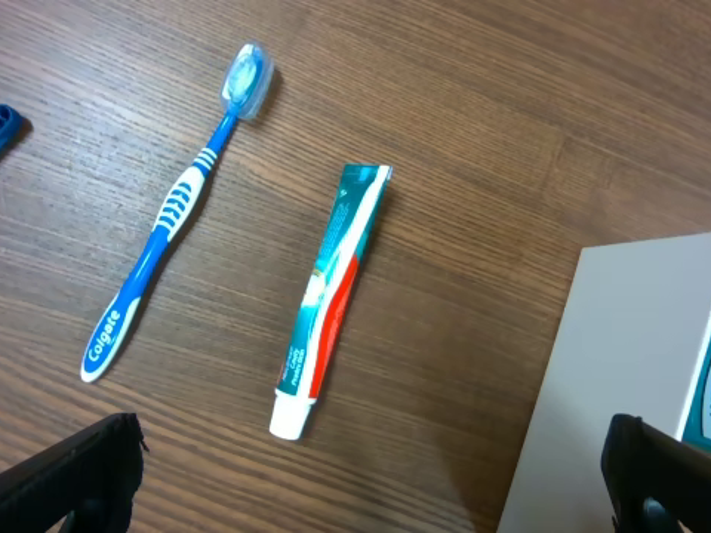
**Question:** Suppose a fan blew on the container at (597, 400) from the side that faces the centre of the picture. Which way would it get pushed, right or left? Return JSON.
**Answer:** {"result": "right"}

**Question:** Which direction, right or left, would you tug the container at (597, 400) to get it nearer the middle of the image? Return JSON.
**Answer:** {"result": "left"}

